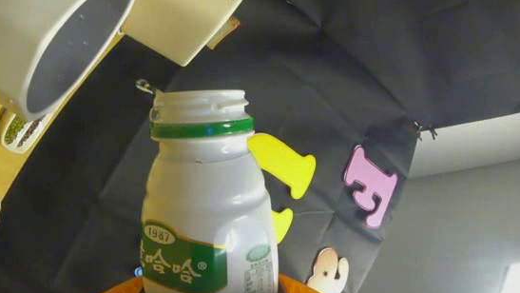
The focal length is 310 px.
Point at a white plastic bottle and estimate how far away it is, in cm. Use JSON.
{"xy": [207, 253], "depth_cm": 9.4}
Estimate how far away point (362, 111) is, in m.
1.336
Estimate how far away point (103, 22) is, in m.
0.153
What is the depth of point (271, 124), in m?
1.045
